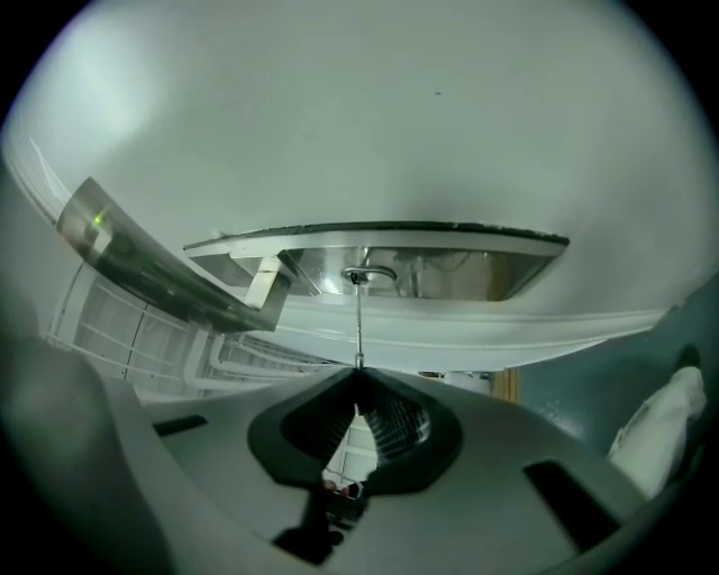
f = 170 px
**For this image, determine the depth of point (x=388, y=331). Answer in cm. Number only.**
26

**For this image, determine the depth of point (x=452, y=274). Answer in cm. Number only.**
11

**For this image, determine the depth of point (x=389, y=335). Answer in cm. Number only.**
26

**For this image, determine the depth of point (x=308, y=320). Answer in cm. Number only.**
28

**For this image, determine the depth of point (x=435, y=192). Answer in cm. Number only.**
7

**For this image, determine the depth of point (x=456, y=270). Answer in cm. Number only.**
10

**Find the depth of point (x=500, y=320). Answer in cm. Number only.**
19

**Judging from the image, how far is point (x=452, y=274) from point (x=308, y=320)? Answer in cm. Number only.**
24

